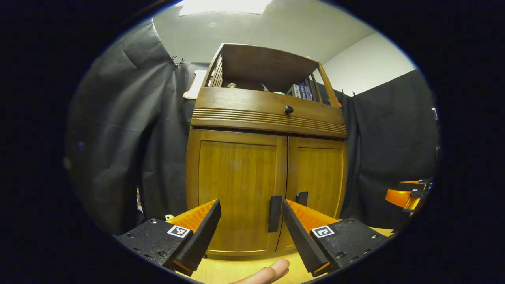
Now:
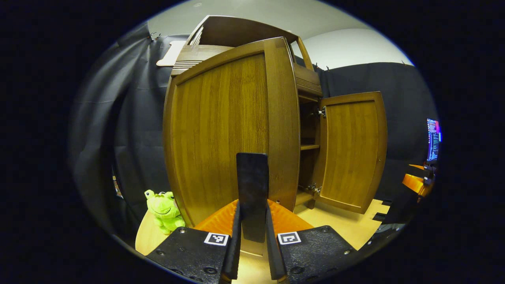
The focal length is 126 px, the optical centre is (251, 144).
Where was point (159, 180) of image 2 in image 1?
[182, 205]
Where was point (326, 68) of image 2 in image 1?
[353, 93]
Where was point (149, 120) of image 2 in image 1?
[177, 152]
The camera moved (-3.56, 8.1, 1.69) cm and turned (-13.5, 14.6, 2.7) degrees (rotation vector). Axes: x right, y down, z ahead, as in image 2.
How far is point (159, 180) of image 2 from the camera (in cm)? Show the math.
In image 1: (182, 205)
Lens distortion: too large to triangulate
Estimated depth ≈ 53.2 cm
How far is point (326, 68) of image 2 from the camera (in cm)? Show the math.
In image 1: (353, 93)
Lens distortion: too large to triangulate
Estimated depth ≈ 101.9 cm
